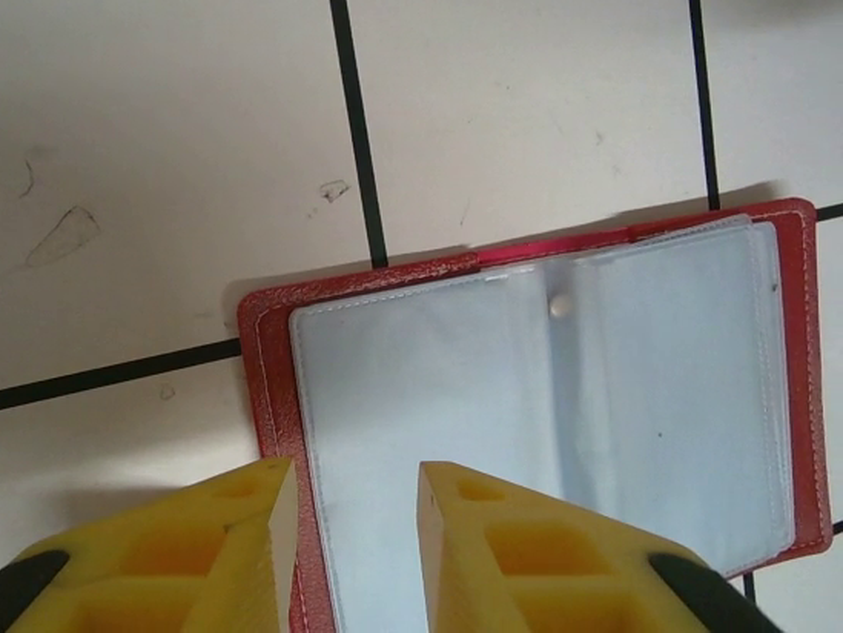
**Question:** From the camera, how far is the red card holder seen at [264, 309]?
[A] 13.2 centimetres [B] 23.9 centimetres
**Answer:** A

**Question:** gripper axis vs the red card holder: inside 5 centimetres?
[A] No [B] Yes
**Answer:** B

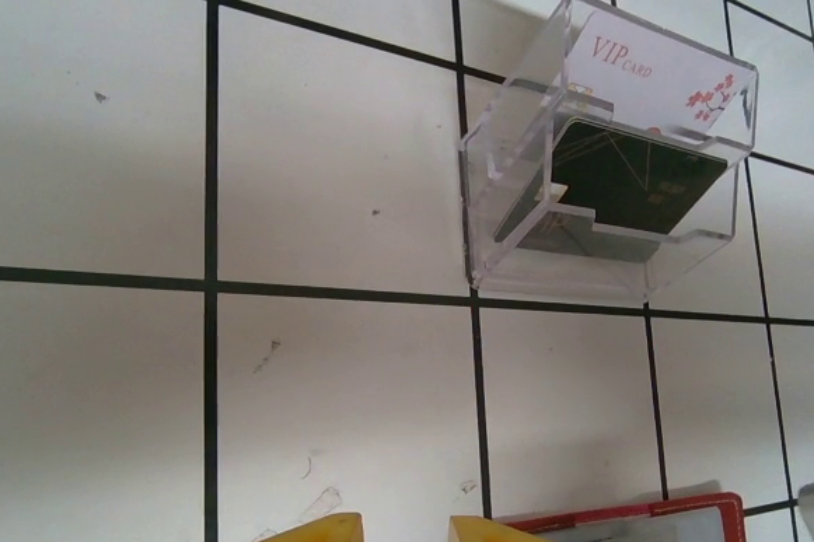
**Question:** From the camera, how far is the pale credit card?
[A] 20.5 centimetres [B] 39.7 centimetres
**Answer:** A

